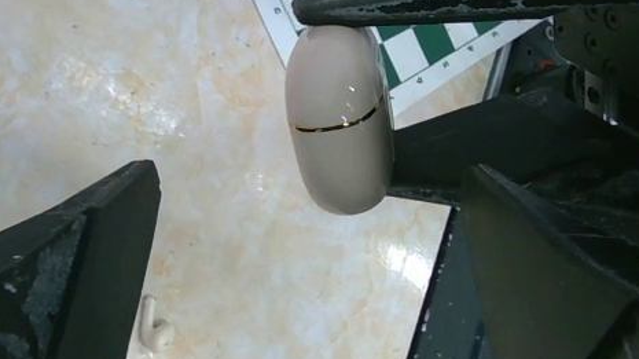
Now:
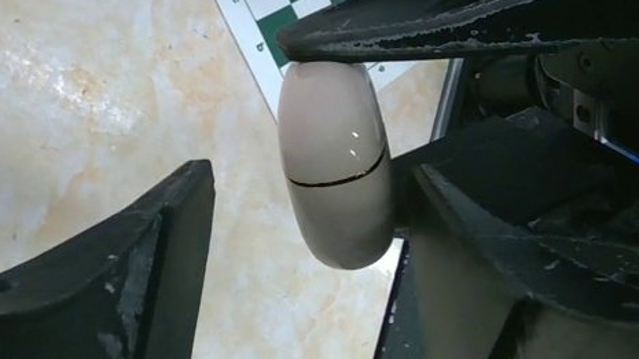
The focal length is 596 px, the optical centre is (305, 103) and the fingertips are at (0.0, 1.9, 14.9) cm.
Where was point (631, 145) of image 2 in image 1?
[636, 125]
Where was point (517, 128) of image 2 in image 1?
[525, 105]
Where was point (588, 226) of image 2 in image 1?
[576, 191]
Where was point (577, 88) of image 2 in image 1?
[587, 69]
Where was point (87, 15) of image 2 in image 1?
[138, 23]
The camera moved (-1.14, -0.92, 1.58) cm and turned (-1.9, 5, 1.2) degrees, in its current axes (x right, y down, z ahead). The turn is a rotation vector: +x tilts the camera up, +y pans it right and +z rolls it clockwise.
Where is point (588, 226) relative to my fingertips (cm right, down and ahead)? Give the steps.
In image 1: (576, 191)
Lens distortion: small
Corrected for the turn = (576, 191) rotated by (1.9, -5, -1.2) degrees = (516, 163)
Disparity in x = 516 − 588 = -72 px
Pixels from centre = 516 − 305 = 211 px
Depth = (focal length × move right − pixels from centre × move ahead) / disparity = (596 × (-1.14) − 211 × 1.58) / (-72) = (-679.44 − 333.38) / (-72) = -1012.82 / (-72) = 14.1 cm
Right of the camera = (x − centre x) × depth / focal length = (588 − 305) × 14.1 / 596 = 6.7 cm
Down from the camera = (y − centre y) × depth / focal length = (226 − 103) × 14.1 / 596 = 2.9 cm
From the fingertips = (right, down, depth) − fingertips = (6.7, 2.9, 14.1) − (0.0, 1.9, 14.9) = (6.7, 1.0, -0.8) cm
Would closing now pinch that exact spot? no
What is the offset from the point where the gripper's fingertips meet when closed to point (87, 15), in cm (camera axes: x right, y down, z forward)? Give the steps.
In image 1: (138, 23)
Lens distortion: small
Corrected for the turn = (138, 23) rotated by (1.9, -5, -1.2) degrees = (77, 4)
Disparity in y = 4 − 15 = -11 px
Pixels from centre = 4 − 103 = -99 px
Depth = (focal length × move down − pixels from centre × move ahead) / disparity = (596 × (-0.92) − (-99) × 1.58) / (-11) = (-548.32 − (-156.42)) / (-11) = -391.9 / (-11) = 35.6 cm
Right of the camera = (x − centre x) × depth / focal length = (87 − 305) × 35.6 / 596 = -13.0 cm
Down from the camera = (y − centre y) × depth / focal length = (15 − 103) × 35.6 / 596 = -5.3 cm
From the fingertips = (right, down, depth) − fingertips = (-13.0, -5.3, 35.6) − (0.0, 1.9, 14.9) = (-13.0, -7.2, 20.7) cm
Would closing now pinch that exact spot? no
